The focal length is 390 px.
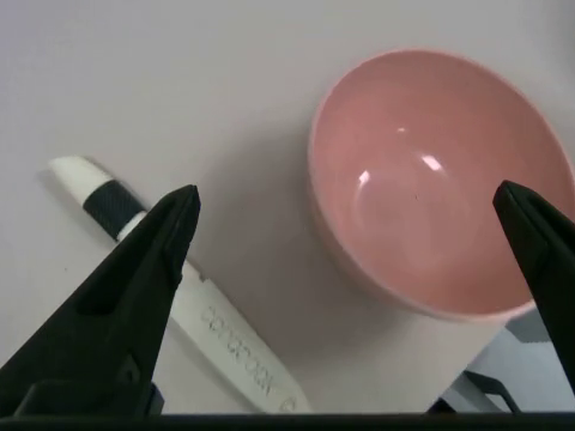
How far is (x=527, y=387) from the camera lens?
928 mm

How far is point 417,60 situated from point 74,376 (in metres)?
0.228

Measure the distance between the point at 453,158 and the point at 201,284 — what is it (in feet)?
0.597

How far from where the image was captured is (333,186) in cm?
24.8

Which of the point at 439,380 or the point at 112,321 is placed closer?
the point at 112,321

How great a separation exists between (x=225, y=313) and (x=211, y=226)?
0.056m

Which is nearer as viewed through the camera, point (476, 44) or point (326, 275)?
point (326, 275)

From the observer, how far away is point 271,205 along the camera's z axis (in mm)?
261

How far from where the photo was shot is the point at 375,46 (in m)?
0.331

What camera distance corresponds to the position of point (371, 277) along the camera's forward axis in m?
0.168

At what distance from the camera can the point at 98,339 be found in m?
0.075

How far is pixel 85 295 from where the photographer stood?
8.6cm

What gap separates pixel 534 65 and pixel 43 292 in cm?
43.6

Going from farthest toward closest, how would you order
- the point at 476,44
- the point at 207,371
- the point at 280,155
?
the point at 476,44 → the point at 280,155 → the point at 207,371

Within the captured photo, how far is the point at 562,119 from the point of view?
334 millimetres

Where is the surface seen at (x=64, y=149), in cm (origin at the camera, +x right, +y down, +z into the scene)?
(-14.0, -4.2, 25.8)

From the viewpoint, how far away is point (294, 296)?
23.9cm

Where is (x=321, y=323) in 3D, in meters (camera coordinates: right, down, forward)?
(0.020, 0.066, 0.235)

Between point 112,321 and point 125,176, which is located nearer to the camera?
point 112,321

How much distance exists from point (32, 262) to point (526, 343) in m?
1.104

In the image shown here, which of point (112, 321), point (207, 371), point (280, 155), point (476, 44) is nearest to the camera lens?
point (112, 321)

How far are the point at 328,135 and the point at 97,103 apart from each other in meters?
0.159

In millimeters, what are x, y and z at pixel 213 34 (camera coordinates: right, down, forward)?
(-57, -142, 311)
